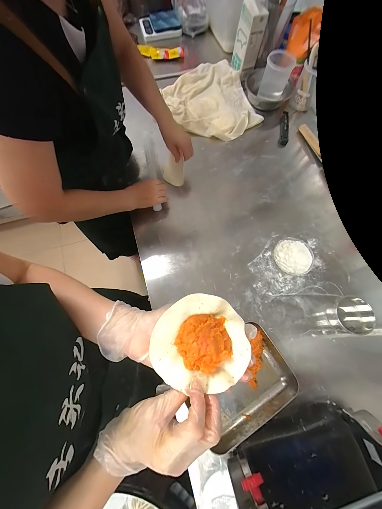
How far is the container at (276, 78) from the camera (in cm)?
75.4
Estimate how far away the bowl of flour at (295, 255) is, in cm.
59.4
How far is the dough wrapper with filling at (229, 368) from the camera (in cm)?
25.5
